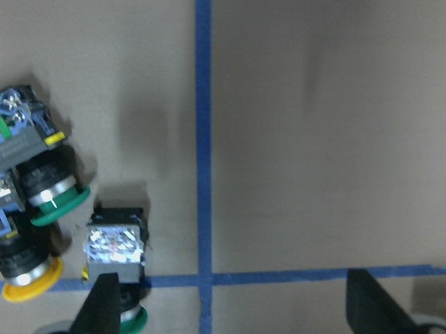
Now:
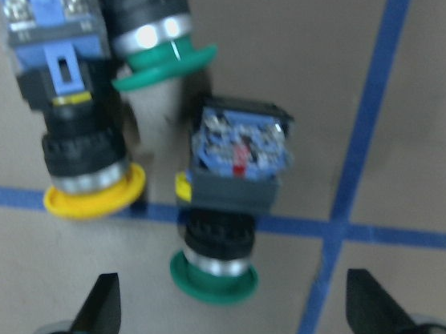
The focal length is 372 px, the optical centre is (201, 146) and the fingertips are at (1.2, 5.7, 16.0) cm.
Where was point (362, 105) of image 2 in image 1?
[199, 200]
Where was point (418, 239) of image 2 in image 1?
[264, 278]
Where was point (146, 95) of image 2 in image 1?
[62, 218]
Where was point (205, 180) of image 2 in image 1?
[95, 266]
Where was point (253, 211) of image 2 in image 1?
[128, 280]
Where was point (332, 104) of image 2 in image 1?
[179, 203]
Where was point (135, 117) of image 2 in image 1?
[59, 228]
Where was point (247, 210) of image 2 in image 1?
[125, 280]
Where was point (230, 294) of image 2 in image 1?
[131, 331]
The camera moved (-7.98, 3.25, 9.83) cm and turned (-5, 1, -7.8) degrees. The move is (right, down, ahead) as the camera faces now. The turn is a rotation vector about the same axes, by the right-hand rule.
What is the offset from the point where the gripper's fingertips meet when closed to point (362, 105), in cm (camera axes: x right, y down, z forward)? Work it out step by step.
Match in image 1: (199, 200)
Lens distortion: small
With the camera's turn undone = (199, 200) rotated by (5, -1, 7.8) degrees = (188, 166)
Disparity in x = 188 - 362 = -174 px
Pixels from centre = 188 - 201 = -13 px
Depth = (focal length * move right - pixels from centre * move ahead) / disparity = (372 * (-7.98) - (-13) * 9.83) / (-174) = (-2968.56 - (-127.79)) / (-174) = -2840.77 / (-174) = 16.3 cm
Right of the camera = (x - centre x) * depth / focal length = (362 - 201) * 16.3 / 372 = 7.1 cm
Down from the camera = (y - centre y) * depth / focal length = (105 - 146) * 16.3 / 372 = -1.8 cm
From the fingertips = (right, down, depth) - fingertips = (7.1, -1.8, 16.3) - (1.2, 5.7, 16.0) = (5.9, -7.5, 0.3) cm
If I closed now, would that point be between the fingertips? no
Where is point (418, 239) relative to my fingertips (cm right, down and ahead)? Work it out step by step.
Match in image 1: (264, 278)
Lens distortion: small
With the camera's turn undone = (264, 278) rotated by (5, -1, 7.8) degrees = (240, 249)
Disparity in x = 240 - 418 = -178 px
Pixels from centre = 240 - 201 = 39 px
Depth = (focal length * move right - pixels from centre * move ahead) / disparity = (372 * (-7.98) - 39 * 9.83) / (-178) = (-2968.56 - 383.37) / (-178) = -3351.93 / (-178) = 18.8 cm
Right of the camera = (x - centre x) * depth / focal length = (418 - 201) * 18.8 / 372 = 11.0 cm
Down from the camera = (y - centre y) * depth / focal length = (239 - 146) * 18.8 / 372 = 4.7 cm
From the fingertips = (right, down, depth) - fingertips = (11.0, 4.7, 18.8) - (1.2, 5.7, 16.0) = (9.8, -1.0, 2.8) cm
If I closed now, would that point be between the fingertips? no
